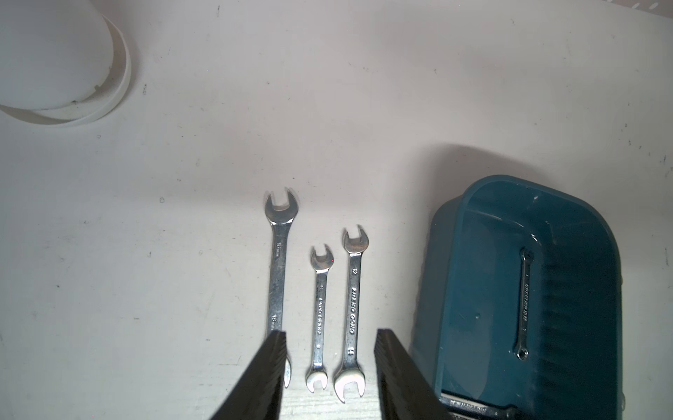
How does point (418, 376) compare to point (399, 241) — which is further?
point (399, 241)

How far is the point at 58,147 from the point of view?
22.1cm

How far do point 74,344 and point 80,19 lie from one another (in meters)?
0.25

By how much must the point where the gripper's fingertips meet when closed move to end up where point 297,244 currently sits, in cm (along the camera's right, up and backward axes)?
(-3.7, 1.3, -14.4)

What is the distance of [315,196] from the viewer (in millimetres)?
250

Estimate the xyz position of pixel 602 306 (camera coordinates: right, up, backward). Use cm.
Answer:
(24.5, -8.6, -21.4)

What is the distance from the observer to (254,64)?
264 millimetres

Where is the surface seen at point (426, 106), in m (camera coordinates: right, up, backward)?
(0.114, 0.113, -0.287)

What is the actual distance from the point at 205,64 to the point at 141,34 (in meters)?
0.07

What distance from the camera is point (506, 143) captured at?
0.30 meters

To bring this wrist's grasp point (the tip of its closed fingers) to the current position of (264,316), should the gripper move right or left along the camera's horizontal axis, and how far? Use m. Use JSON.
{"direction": "left", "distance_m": 0.065}

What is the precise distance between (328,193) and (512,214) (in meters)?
0.21

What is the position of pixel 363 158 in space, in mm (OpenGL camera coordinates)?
(34, 50, -265)

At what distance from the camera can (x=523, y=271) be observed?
267 millimetres

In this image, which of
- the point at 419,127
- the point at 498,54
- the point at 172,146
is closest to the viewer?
the point at 172,146

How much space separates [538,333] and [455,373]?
10.4 cm

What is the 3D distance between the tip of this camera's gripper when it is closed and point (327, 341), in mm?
153

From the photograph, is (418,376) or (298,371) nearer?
(418,376)

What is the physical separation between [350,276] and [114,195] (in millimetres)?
238

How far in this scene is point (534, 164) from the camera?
11.69 inches

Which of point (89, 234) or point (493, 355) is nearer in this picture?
point (89, 234)

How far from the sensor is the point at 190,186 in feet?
0.77

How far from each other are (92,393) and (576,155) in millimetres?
573

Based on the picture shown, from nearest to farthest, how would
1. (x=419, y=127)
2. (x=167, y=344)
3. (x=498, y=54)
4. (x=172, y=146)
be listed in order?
(x=167, y=344) < (x=172, y=146) < (x=419, y=127) < (x=498, y=54)

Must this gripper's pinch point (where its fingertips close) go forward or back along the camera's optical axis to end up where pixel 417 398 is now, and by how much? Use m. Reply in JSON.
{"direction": "back", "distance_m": 0.034}

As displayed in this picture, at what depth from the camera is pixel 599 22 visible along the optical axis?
35.7cm

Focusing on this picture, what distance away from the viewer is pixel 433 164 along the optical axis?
276 mm
